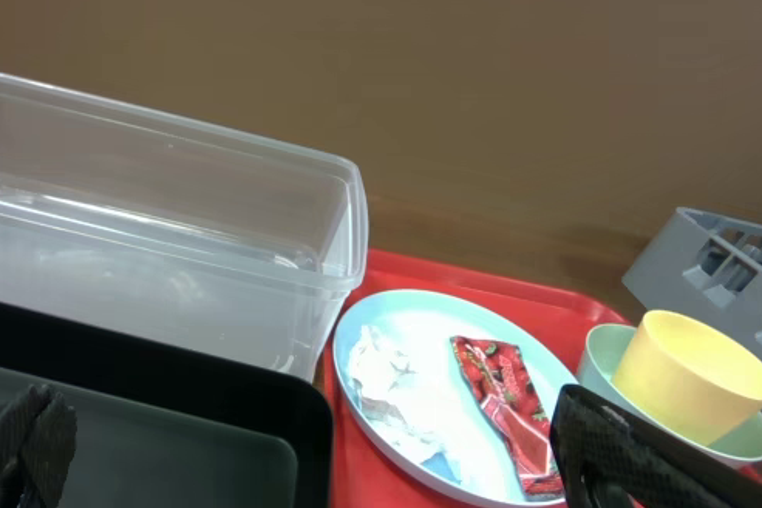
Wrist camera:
- Which of the image's two halves, left or right, should you print if you want the part of the light green bowl seen at 747,447 out of the print?
A) right
B) left
- B
- Suppose the image is cut in two down the middle and only the right piece is saved. Is the part of the light green bowl seen at 747,447 in the saved piece?
A) yes
B) no
- A
